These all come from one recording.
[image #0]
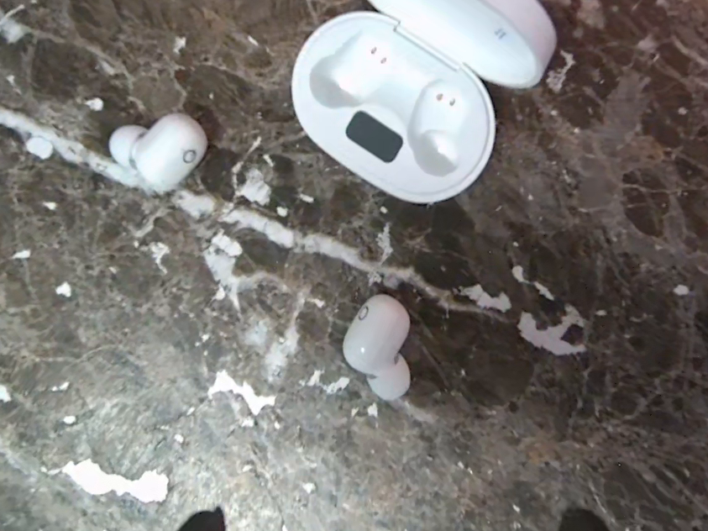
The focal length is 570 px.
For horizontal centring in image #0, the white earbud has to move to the right.
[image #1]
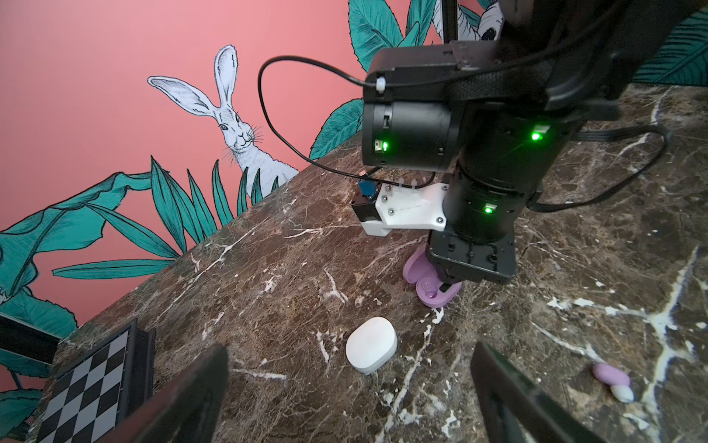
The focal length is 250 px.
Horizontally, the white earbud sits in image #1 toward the right.
